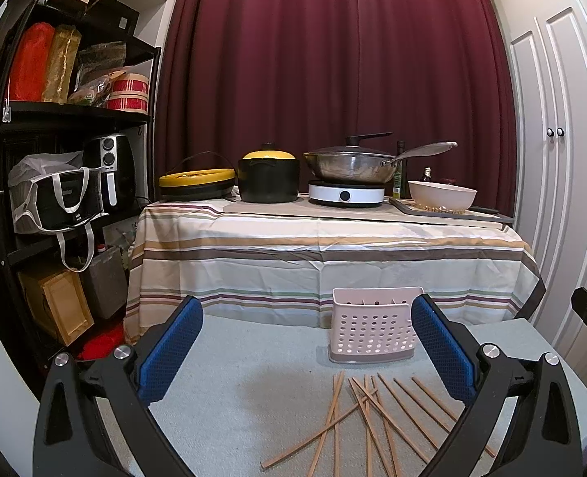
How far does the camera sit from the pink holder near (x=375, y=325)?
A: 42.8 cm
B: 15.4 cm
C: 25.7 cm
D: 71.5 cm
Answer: A: 42.8 cm
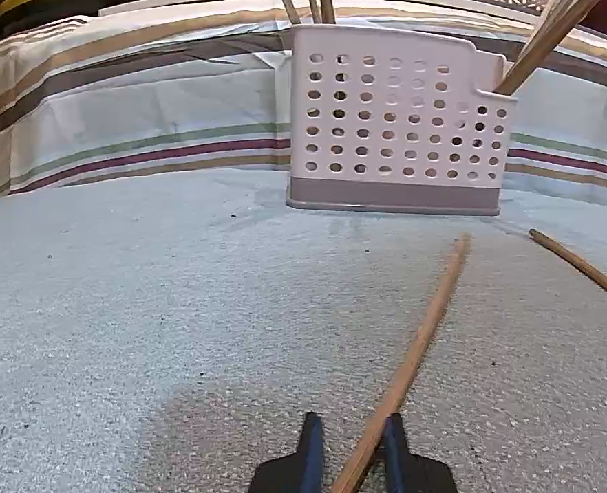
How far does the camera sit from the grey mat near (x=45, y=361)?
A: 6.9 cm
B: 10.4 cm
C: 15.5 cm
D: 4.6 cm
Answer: C: 15.5 cm
